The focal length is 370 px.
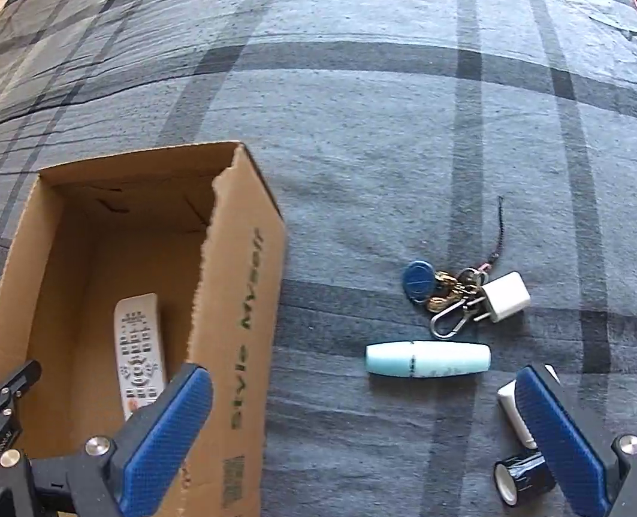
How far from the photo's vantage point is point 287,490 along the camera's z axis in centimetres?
23.6

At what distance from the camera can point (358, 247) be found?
0.30 m

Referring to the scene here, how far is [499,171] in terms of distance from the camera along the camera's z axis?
30.0 cm

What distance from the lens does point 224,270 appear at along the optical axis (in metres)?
0.20

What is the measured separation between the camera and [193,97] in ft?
1.31

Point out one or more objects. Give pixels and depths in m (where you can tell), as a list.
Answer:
- black roll (520,474): 0.188 m
- white block (511,405)
- keys (451,295): 0.274 m
- box wall (238,324): 0.215 m

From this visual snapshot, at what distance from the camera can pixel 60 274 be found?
287 millimetres

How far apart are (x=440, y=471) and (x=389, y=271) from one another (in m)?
0.16

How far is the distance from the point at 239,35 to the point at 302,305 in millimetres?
385

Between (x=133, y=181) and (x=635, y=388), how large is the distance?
1.439 ft

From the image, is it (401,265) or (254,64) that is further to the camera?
(254,64)

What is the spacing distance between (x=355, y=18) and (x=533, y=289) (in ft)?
1.30

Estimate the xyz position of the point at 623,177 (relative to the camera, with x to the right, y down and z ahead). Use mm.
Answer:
(306, -86, 274)

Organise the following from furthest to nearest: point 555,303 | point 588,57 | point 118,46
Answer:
point 118,46 > point 588,57 > point 555,303

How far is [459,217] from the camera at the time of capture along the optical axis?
29.2 centimetres

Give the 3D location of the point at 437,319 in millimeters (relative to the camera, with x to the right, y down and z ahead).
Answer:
(90, 47, 270)

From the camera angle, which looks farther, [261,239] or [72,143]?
[72,143]

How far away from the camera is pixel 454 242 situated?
0.29m
